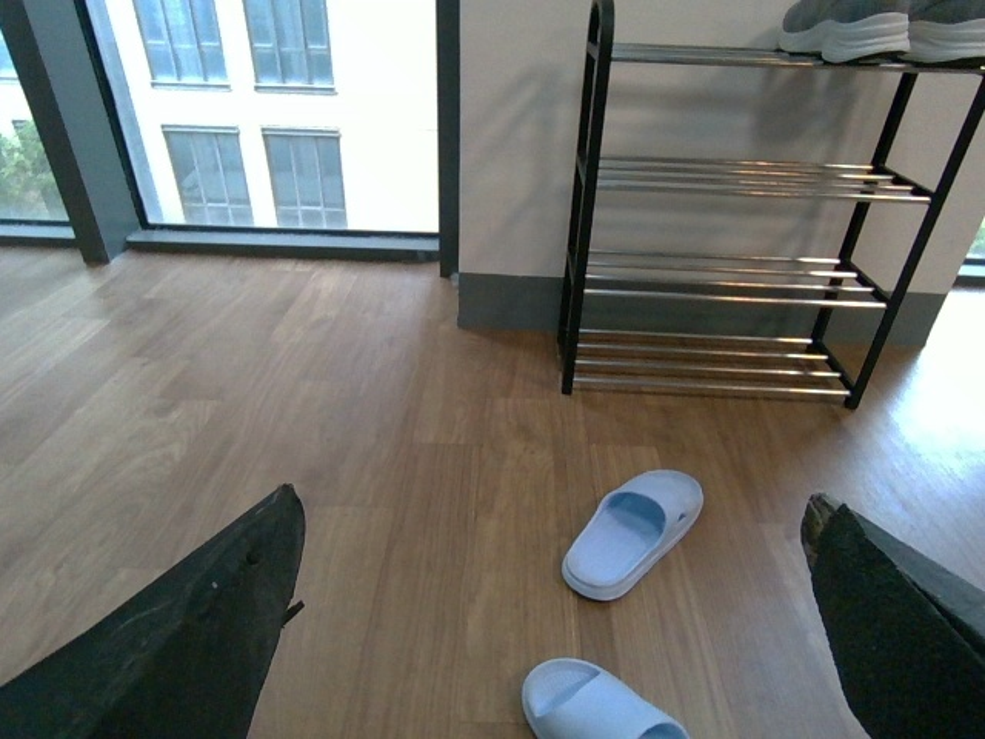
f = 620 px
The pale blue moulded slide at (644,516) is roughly 0.09 m across.
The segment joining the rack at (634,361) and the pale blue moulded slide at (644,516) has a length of 0.43 m.
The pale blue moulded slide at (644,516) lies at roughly 0.75 m from the camera.
